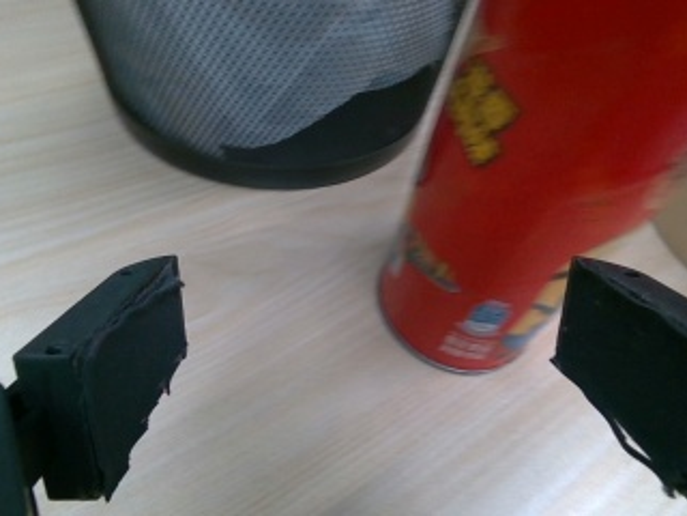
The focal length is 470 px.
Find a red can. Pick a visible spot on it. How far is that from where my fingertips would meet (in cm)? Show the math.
Where the fingertips would meet: pixel (375, 284), depth ~ 11.2 cm
Red can: pixel (602, 87), depth ~ 9.0 cm
Ahead = object depth - fingertip depth = 9.0 - 11.2 = -2.2 cm
Right of the fingertips ~ 4.2 cm
Down from the fingertips ~ -4.0 cm
Straight-line distance = sqrt(ahead**2 + right**2 + down**2) = sqrt((-2.2)**2 + 4.2**2 + (-4.0)**2) = 6.2 cm
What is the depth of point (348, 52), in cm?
17.9
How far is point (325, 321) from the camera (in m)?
0.19
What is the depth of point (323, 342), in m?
0.19
